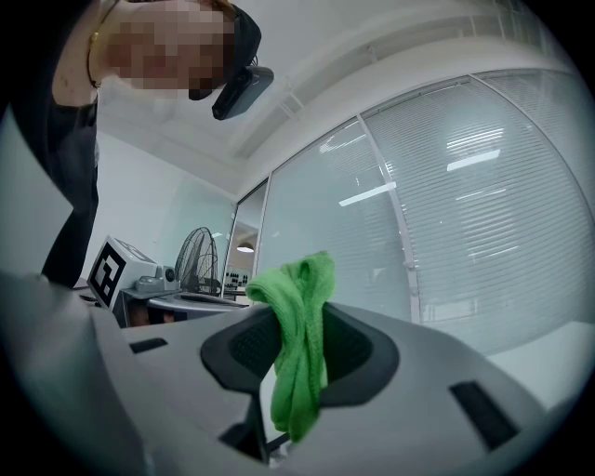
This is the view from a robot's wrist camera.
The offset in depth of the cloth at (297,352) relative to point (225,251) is -5.3 ft.
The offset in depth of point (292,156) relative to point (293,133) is -0.6 ft.
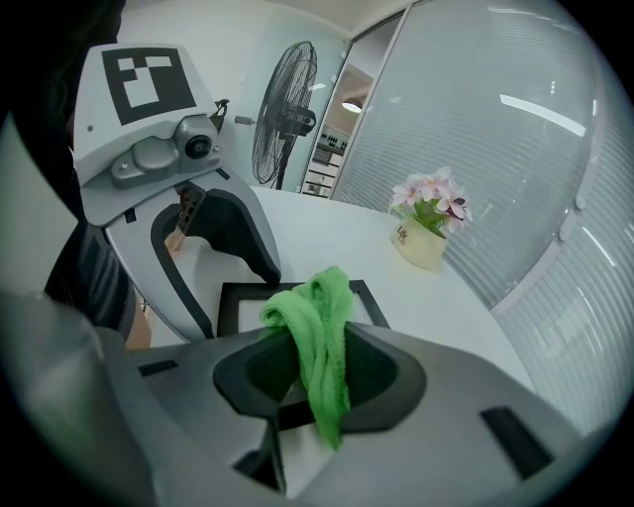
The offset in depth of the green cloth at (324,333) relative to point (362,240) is -0.7 ft.
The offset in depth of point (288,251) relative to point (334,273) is 0.3 ft.
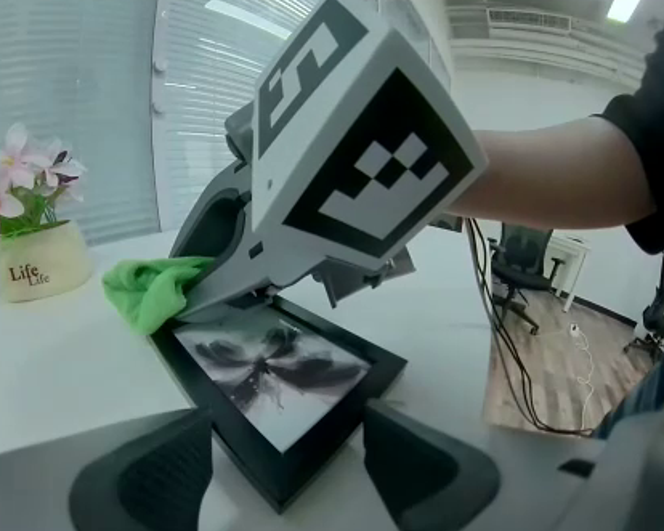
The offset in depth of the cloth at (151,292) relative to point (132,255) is -0.6 ft.
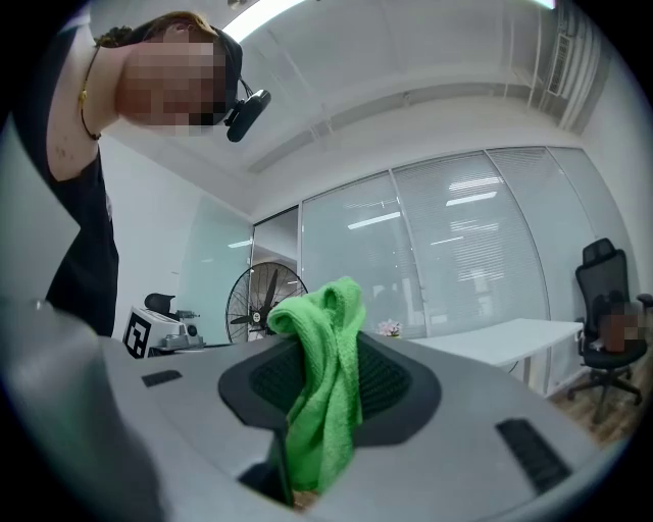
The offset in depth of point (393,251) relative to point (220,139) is -1.2 ft.
